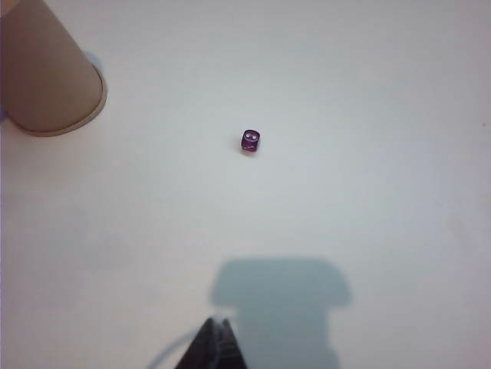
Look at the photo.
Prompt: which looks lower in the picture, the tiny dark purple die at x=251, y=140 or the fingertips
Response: the fingertips

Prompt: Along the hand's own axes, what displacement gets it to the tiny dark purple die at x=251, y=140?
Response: 6 mm to the right, then 24 mm down, then 171 mm forward

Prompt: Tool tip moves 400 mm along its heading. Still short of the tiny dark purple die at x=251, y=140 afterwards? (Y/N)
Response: N

